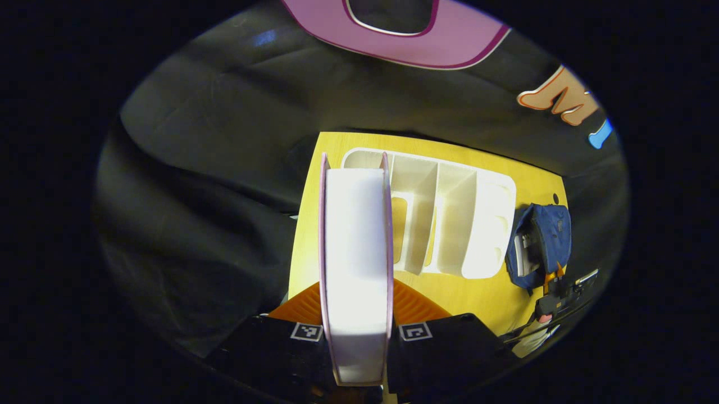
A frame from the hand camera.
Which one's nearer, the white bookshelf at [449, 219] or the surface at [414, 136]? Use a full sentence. Checking the white bookshelf at [449, 219] against the surface at [414, 136], the one with less depth is the white bookshelf at [449, 219].
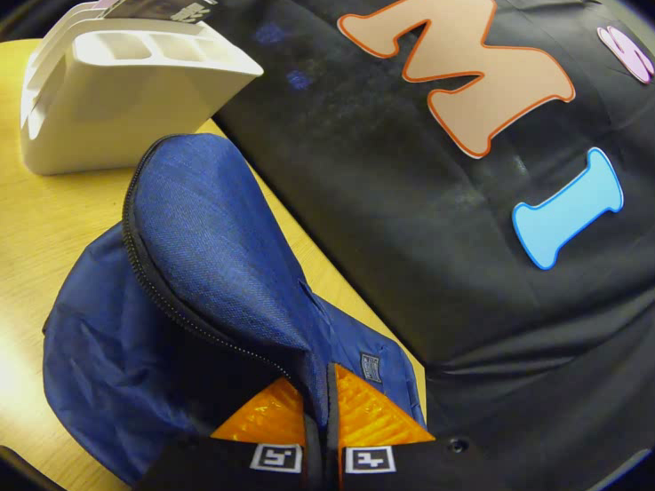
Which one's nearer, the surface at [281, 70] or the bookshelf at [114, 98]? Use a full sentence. Checking the surface at [281, 70] against the bookshelf at [114, 98], the one with less depth is the bookshelf at [114, 98].
